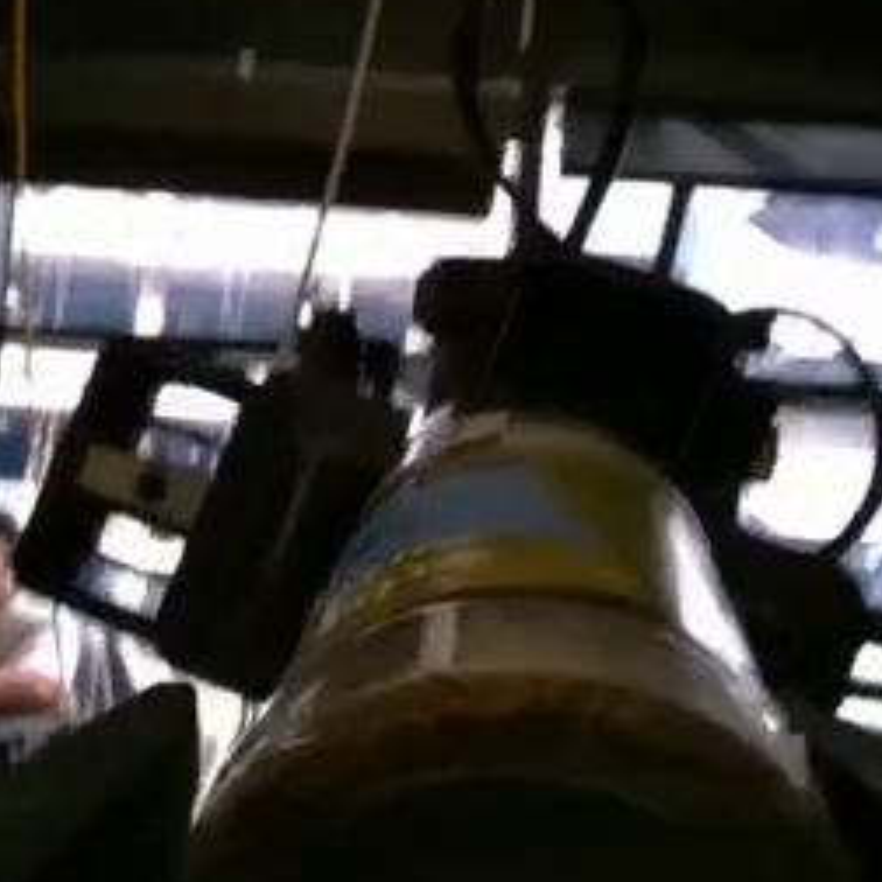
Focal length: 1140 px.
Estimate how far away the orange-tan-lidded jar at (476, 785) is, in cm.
7.1
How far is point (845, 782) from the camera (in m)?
0.085
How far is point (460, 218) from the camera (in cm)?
285.0
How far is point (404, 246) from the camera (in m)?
2.857
